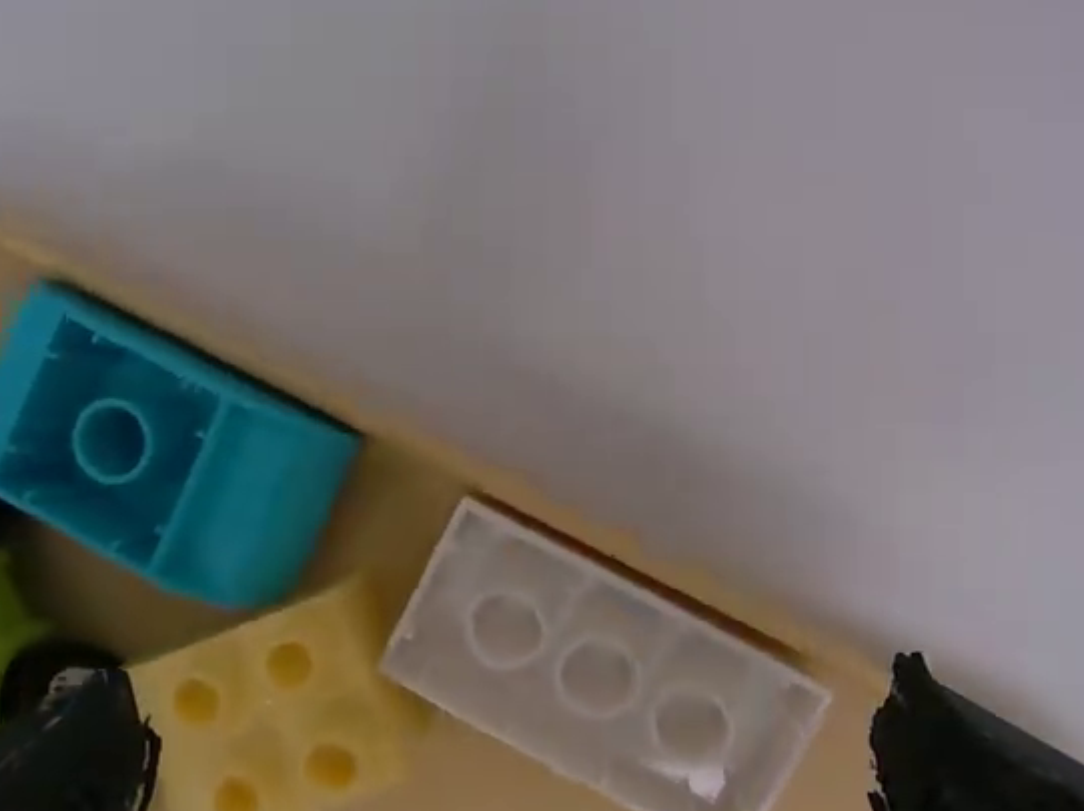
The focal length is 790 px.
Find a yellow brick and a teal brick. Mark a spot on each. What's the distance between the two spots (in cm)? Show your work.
Yellow brick: at (265, 713), depth ≈ 12.0 cm
Teal brick: at (153, 451), depth ≈ 11.9 cm
Difference in the image plane ≈ 4.4 cm
Depth difference = 12.0 − 11.9 = 0.1 cm
Straight-line distance = √(difference in the image plane² + depth difference²) = √(4.4² + 0.1²) = 4.4 cm
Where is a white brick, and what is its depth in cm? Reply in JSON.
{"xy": [604, 675], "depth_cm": 12.3}
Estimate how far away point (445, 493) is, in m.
0.134
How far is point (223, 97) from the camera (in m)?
0.141
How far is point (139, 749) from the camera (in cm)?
9.5
